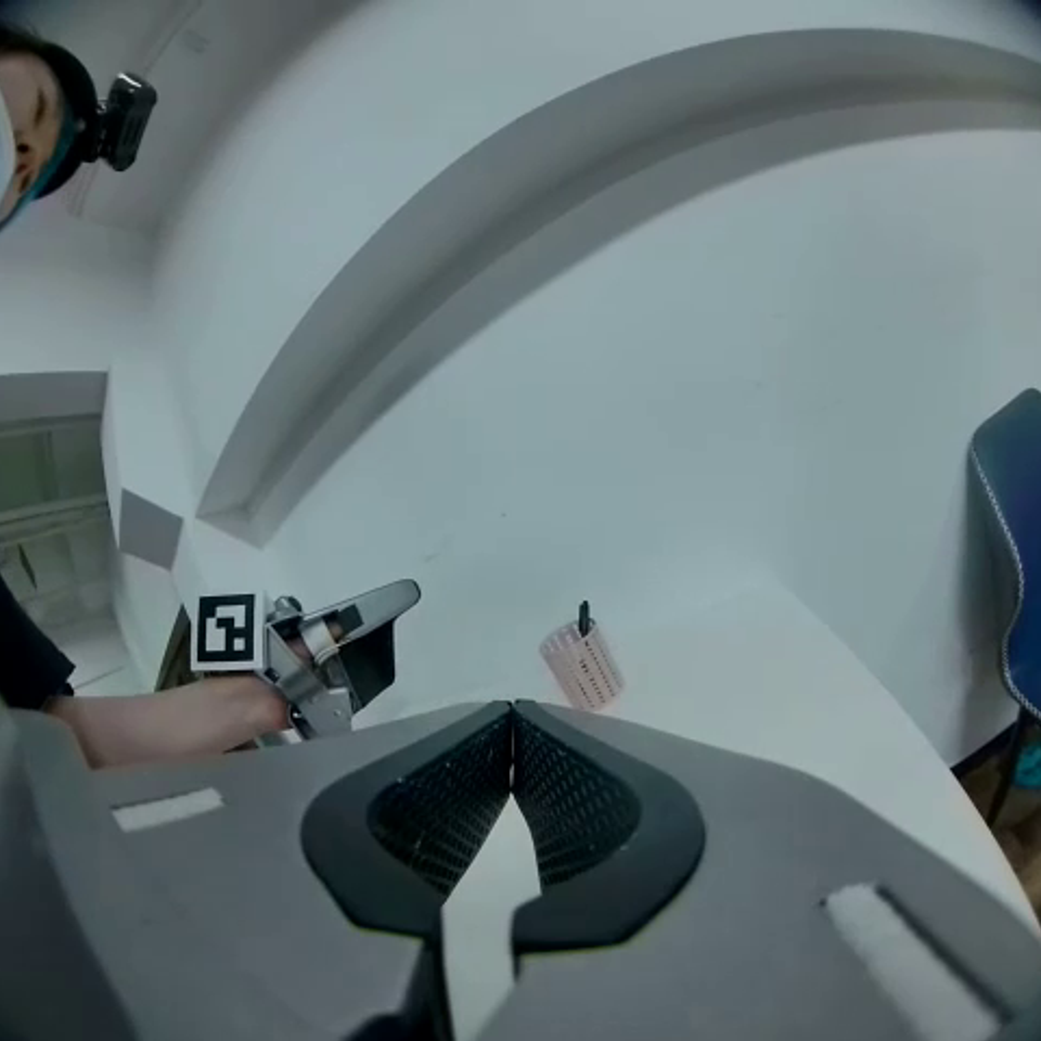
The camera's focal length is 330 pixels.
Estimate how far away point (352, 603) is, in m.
0.255
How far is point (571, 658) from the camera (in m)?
0.399
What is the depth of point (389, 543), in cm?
65.0
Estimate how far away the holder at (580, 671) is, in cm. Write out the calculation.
True size: about 7.6 cm
Opposite edges: (558, 679), (611, 653)
Size in pixels = sqrt((611 - 558)^2 + (679 - 653)^2) = 59 px
Distance from the camera = focal length * true size / size in pixels = 330 * 7.6 / 59 = 42.5 cm
